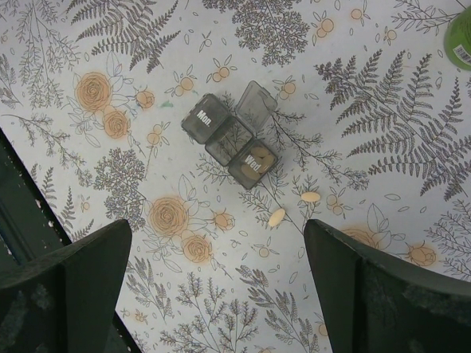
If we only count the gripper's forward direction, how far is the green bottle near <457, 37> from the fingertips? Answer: 15.2 centimeters
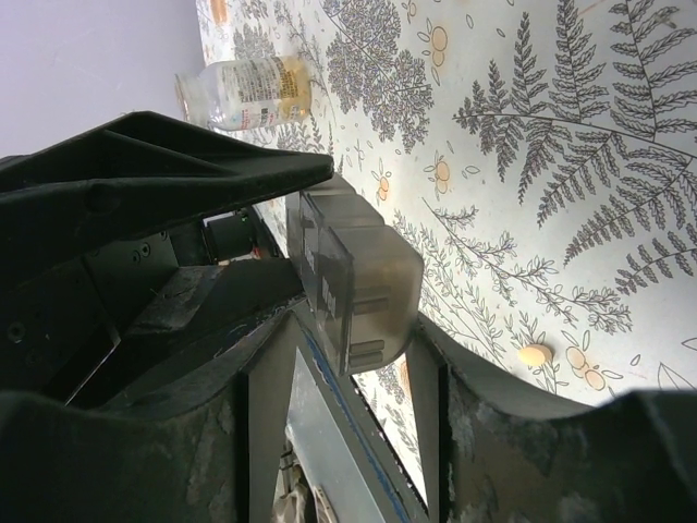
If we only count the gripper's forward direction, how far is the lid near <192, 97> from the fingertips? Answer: 20.5 centimeters
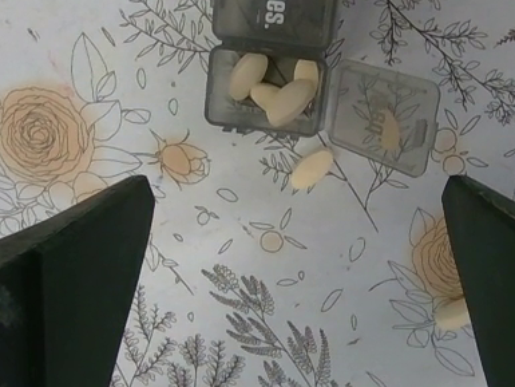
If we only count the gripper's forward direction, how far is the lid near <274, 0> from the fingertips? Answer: 5.2 centimeters
